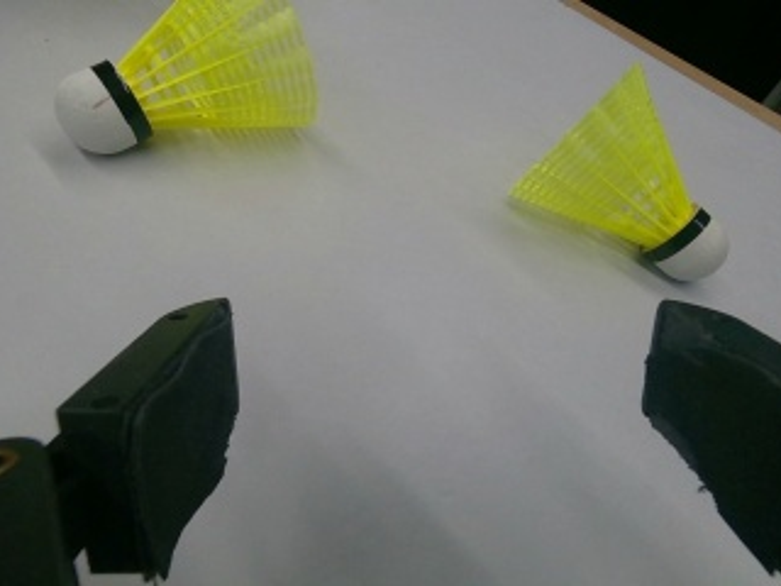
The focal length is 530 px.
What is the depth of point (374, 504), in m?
0.128
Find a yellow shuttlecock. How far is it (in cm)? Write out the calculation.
Pixel: (213, 72)
Edges: (60, 88), (309, 53)
Size in pixels = √((309 − 60)² + (88 − 53)²) = 251 px
Physical size ≈ 8.1 cm
Distance from the camera = focal length × physical size ÷ size in pixels = 530 × 8.1 ÷ 251 = 17.1 cm
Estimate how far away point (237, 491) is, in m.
0.123
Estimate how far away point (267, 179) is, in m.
0.195
